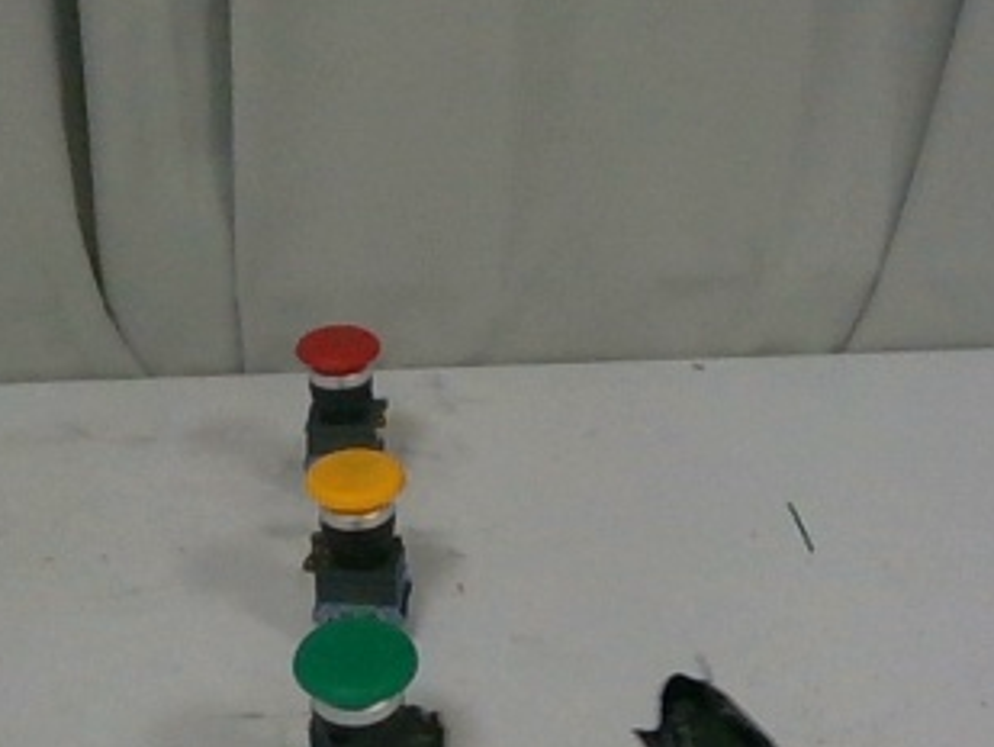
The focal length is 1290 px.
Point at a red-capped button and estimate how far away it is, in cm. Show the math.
Pixel: (336, 352)
Endpoints: (297, 350), (377, 350)
Span in pixels = 377 − 297 = 80 px
True span ≈ 3.6 cm
Distance from the camera = focal length × true span ÷ span in pixels = 1290 × 3.6 ÷ 80 = 58.0 cm
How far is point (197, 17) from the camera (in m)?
0.582
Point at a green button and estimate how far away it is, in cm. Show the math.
Pixel: (358, 664)
Endpoints: (304, 688), (408, 636)
Span in pixels = √((408 − 304)² + (688 − 636)²) = 116 px
True span ≈ 3.6 cm
Distance from the camera = focal length × true span ÷ span in pixels = 1290 × 3.6 ÷ 116 = 40.0 cm
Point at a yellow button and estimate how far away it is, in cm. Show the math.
Pixel: (358, 481)
Endpoints: (307, 481), (403, 481)
Span in pixels = 403 − 307 = 96 px
True span ≈ 3.6 cm
Distance from the camera = focal length × true span ÷ span in pixels = 1290 × 3.6 ÷ 96 = 48.4 cm
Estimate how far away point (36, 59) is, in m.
0.589
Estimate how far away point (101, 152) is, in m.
0.616
